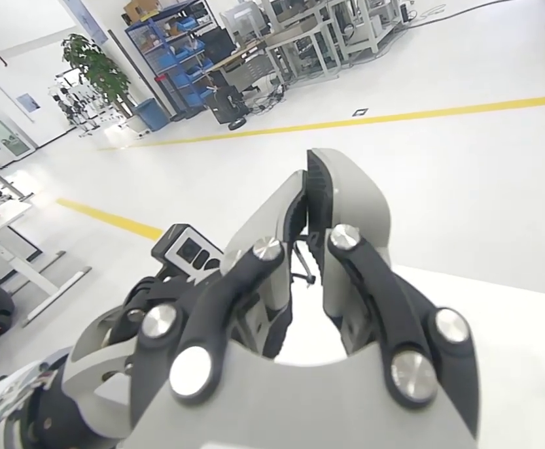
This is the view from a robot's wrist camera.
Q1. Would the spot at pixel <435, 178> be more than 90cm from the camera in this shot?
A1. Yep.

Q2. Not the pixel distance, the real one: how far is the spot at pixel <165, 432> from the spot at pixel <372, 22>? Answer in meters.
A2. 4.337m.

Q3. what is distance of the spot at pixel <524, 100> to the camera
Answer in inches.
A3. 59.2in.

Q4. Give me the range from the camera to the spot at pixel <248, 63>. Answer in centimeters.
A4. 393.6cm.

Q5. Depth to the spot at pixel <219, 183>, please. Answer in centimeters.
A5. 271.6cm.

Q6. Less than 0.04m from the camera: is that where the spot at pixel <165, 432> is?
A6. Nope.

